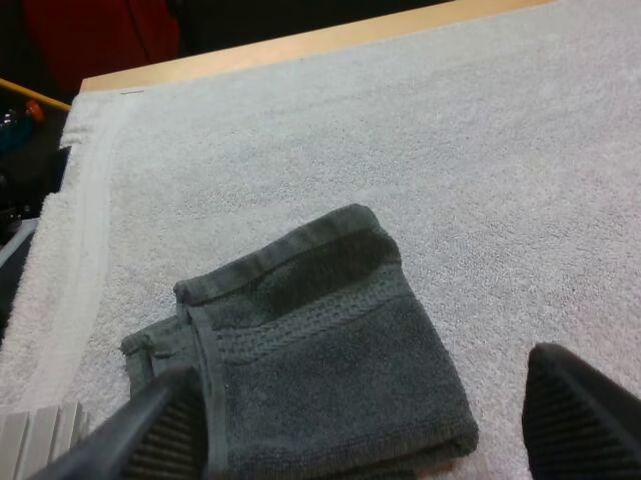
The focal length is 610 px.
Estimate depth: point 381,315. 0.284 metres
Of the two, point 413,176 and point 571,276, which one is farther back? point 413,176
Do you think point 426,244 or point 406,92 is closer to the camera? point 426,244
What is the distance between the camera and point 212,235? 0.383 metres
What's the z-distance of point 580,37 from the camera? 0.468 metres
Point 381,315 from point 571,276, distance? 0.112 metres
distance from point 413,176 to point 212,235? 0.133 metres
